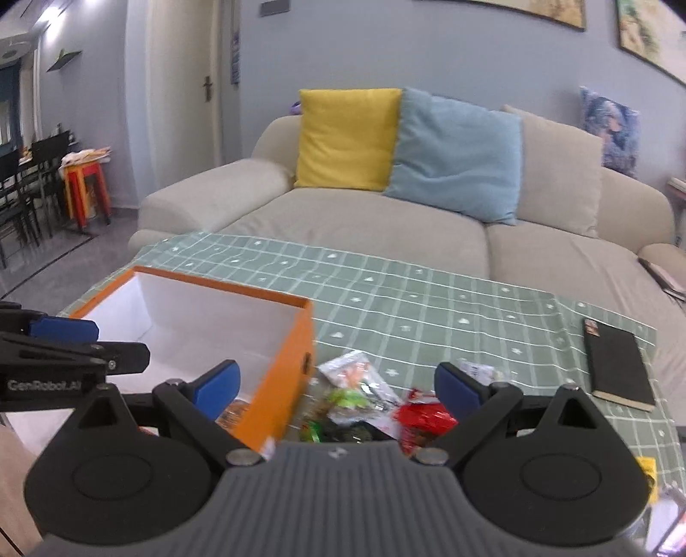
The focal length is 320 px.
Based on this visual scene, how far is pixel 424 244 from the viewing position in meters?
0.761

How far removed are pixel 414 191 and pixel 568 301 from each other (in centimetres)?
59.9

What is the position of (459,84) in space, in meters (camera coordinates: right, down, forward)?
(0.510, -0.865, 1.087)

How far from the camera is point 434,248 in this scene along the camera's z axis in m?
0.741

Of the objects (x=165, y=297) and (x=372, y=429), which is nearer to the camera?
(x=372, y=429)

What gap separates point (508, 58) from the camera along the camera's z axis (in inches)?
37.28

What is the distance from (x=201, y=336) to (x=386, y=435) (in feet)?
0.983

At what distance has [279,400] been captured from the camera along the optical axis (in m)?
0.296

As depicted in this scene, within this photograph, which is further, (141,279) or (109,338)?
(141,279)

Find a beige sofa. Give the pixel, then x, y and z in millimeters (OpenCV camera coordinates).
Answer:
(365, 227), at (68, -160, 824)

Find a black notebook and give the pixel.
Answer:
(618,364)

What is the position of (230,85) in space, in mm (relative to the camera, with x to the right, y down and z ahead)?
(-985, -1850, 2376)

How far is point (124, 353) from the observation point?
144mm

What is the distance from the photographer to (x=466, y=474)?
49 mm

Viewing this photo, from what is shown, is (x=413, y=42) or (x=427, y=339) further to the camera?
(x=413, y=42)

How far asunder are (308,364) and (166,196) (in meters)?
0.799

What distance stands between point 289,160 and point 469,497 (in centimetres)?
136.6

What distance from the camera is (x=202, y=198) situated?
0.897 meters

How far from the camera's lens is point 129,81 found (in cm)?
153.9
